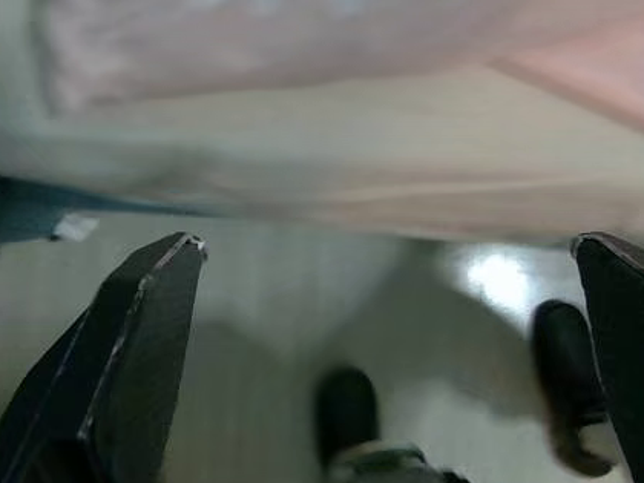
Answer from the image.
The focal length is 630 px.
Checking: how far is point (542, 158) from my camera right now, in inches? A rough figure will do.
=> 11 in
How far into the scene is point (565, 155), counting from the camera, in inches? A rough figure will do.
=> 11 in
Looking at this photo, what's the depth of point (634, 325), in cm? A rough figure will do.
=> 9 cm
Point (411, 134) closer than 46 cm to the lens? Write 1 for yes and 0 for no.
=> 1
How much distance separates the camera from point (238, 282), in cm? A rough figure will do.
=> 71 cm
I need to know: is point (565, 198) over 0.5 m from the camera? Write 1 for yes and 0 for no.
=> 0
